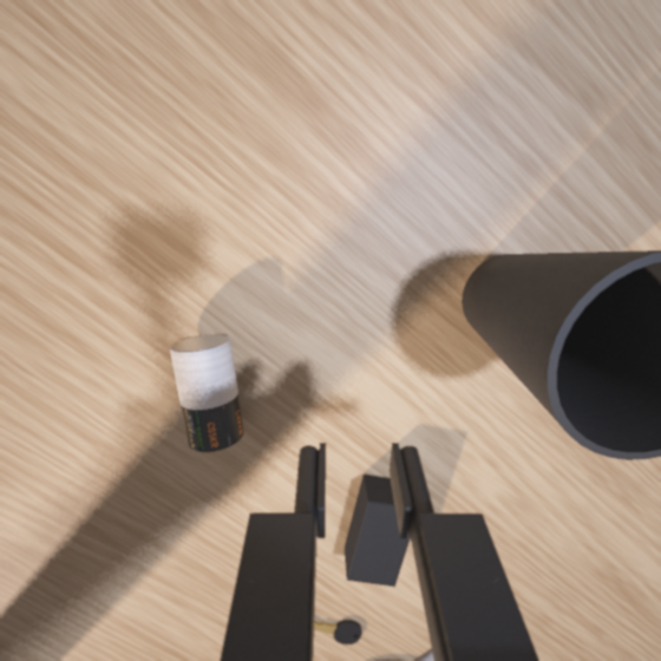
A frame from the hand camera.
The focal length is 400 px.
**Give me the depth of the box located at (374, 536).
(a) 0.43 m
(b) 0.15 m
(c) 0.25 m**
c

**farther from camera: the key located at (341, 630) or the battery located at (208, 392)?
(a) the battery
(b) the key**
b

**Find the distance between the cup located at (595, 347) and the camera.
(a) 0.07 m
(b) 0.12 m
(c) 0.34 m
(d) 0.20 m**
d

